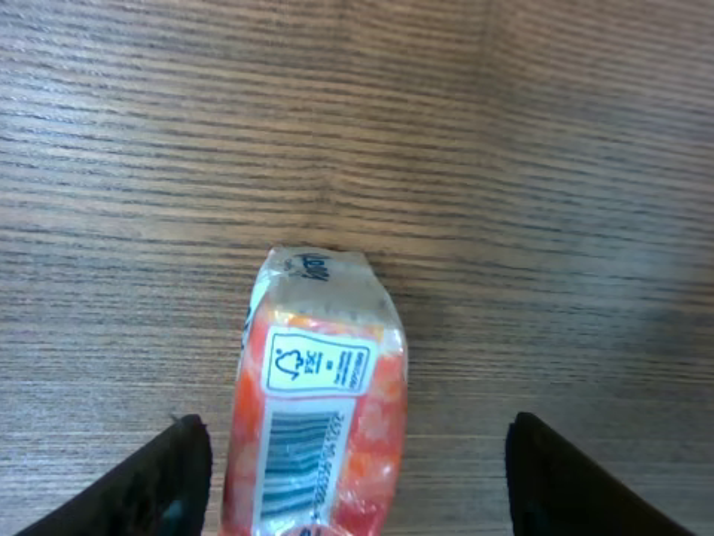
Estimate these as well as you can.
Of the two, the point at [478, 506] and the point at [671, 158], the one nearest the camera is the point at [671, 158].
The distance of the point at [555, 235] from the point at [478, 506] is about 9.2 centimetres.
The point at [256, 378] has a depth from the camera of 8.8 centimetres.
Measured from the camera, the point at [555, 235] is 13.7 centimetres away.
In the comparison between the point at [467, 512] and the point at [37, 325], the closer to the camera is the point at [37, 325].
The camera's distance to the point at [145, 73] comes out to 11.2 centimetres.
